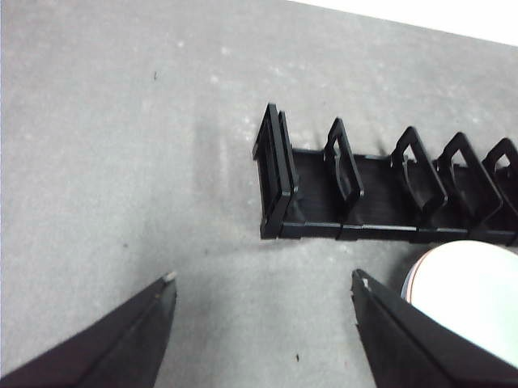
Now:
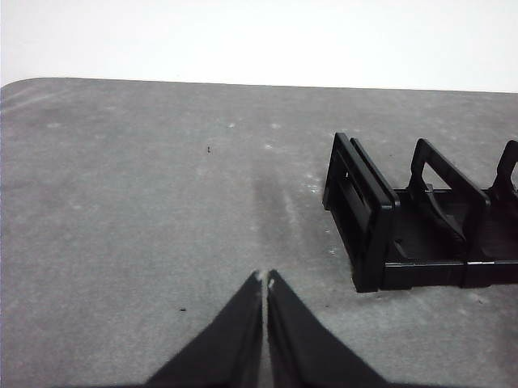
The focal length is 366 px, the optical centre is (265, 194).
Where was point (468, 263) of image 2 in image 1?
[343, 226]
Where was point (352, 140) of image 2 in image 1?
[280, 114]
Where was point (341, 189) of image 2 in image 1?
[265, 153]
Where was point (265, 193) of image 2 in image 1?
[204, 137]
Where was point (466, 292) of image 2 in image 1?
[339, 243]
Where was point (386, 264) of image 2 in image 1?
[284, 223]
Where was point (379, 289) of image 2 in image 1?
[277, 237]
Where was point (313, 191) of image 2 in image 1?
[247, 138]
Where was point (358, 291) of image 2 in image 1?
[261, 238]
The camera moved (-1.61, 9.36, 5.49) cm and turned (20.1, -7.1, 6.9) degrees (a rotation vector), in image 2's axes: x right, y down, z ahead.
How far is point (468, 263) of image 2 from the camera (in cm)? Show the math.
In image 1: (343, 226)
Lens distortion: small
With the camera's turn undone = (343, 226) rotated by (-20.1, 7.1, -6.9) degrees = (415, 355)
Parallax in y = 355 - 263 = 92 px
Pixels from centre = 355 - 194 = 161 px
Depth = (focal length × move down - pixels from centre × move ahead) / parallax = (366 × 9.36 - 161 × 5.49) / 92 = (3425.76 - 883.89) / 92 = 2541.87 / 92 = 27.6 cm
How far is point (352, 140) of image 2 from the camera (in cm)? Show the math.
In image 1: (280, 114)
Lens distortion: small
With the camera's turn undone = (280, 114) rotated by (-20.1, 7.1, -6.9) degrees = (324, 240)
Parallax in y = 240 - 140 = 100 px
Pixels from centre = 240 - 194 = 46 px
Depth = (focal length × move down - pixels from centre × move ahead) / parallax = (366 × 9.36 - 46 × 5.49) / 100 = (3425.76 - 252.54) / 100 = 3173.22 / 100 = 31.7 cm
